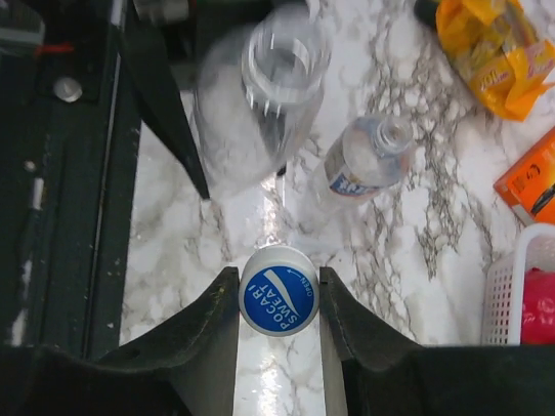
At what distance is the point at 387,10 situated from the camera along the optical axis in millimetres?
598

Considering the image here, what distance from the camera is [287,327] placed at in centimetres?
13.2

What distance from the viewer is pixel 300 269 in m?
0.13

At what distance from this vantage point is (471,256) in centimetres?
53.1

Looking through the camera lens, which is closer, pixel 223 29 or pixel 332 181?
pixel 223 29

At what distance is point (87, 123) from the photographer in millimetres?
492

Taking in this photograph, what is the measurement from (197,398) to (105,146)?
0.48m

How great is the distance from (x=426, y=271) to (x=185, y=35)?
0.42 meters

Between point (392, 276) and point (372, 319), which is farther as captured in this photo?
point (392, 276)

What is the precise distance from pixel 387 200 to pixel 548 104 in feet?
1.07

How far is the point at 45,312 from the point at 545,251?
581 mm

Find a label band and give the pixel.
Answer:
[348,186]

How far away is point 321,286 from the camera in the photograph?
4.86 inches

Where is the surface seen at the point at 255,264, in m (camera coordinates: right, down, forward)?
(-0.007, 0.019, 0.133)

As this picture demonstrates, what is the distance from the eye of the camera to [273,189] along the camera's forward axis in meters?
0.51

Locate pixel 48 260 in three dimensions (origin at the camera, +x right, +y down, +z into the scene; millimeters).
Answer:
(-252, 58, 451)

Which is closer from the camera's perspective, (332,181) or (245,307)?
(245,307)

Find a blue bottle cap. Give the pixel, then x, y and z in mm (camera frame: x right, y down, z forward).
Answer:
(280,289), at (1, 27, 130)

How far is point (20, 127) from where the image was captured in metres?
0.48
